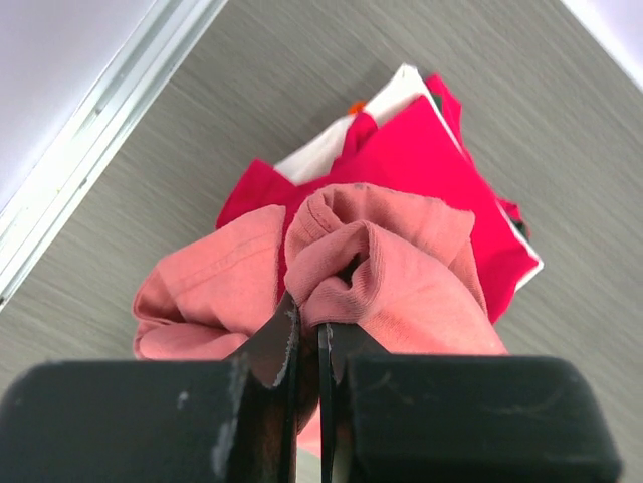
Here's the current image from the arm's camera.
From the lens, the spot at pixel <476, 261> is about 358 millimeters away.
Along the camera's viewing axis, the spot at pixel <417, 164> is 319 millimeters out.
Taking depth into account, the spot at pixel <476, 261> and the spot at pixel <400, 73> are 178 millimeters apart.
The estimated depth of the spot at pixel <530, 110> from the camera is 448 millimeters.
Looking at the spot at pixel <610, 413> and the spot at pixel <90, 41>, the one further back is the spot at pixel <610, 413>.
The camera is separated from the spot at pixel <400, 73> by 336 millimeters.
Straight-line distance, the spot at pixel <90, 41> to the spot at pixel <610, 413>: 737 millimeters.
The spot at pixel <569, 329> sits 501 millimeters from the camera.
